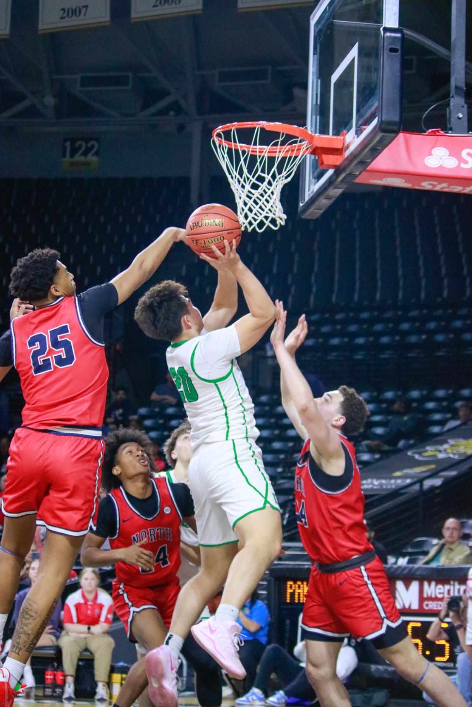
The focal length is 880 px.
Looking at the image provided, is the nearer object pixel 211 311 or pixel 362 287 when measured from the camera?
pixel 211 311

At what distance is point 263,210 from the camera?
251 inches

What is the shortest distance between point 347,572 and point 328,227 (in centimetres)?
1539

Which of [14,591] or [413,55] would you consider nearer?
[14,591]

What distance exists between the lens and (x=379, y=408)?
15.4 metres

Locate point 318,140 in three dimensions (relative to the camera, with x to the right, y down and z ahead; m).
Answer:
(0.58, -1.49, 6.15)

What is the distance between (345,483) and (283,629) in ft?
15.9

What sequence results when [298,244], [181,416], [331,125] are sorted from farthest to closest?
[298,244] → [181,416] → [331,125]

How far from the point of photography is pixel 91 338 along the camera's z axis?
15.6ft

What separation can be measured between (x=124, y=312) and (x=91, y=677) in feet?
33.7

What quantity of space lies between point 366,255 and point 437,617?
1116cm

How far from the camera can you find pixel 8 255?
19876mm

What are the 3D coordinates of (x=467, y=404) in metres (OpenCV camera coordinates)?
(3.72, 0.82, 14.26)

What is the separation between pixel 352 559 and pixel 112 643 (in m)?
5.23

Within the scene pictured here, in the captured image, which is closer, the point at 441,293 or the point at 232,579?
the point at 232,579

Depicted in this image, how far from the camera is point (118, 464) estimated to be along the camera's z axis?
582cm

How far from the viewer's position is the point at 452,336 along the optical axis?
1587cm

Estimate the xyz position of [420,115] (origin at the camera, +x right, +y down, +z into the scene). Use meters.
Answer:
(3.88, -5.01, 18.60)

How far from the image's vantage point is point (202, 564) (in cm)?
498

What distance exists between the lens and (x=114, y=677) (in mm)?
9470

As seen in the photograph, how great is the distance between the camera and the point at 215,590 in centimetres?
498

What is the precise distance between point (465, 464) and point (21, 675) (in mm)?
9675

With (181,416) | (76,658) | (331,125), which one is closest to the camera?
(331,125)
